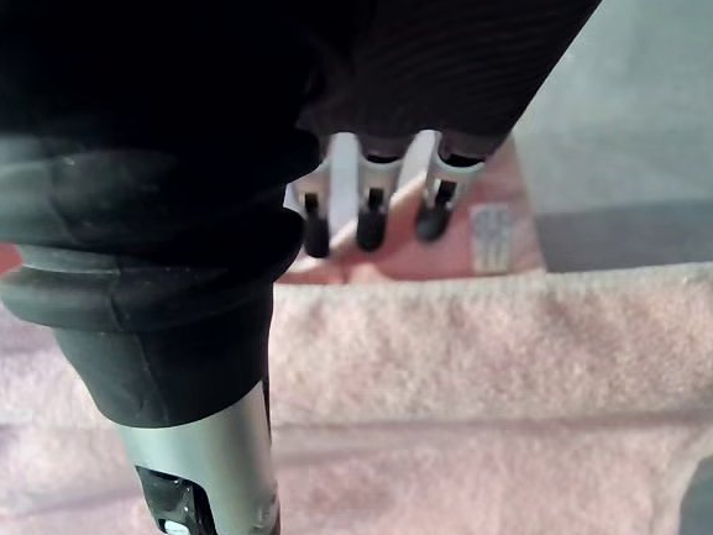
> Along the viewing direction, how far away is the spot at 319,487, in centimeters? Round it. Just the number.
20
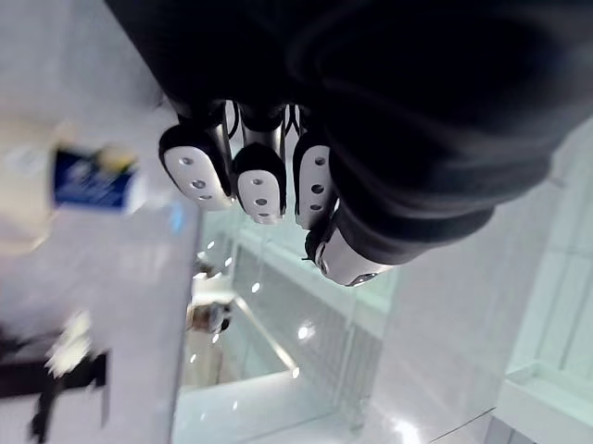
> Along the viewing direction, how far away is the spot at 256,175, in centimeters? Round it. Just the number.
10
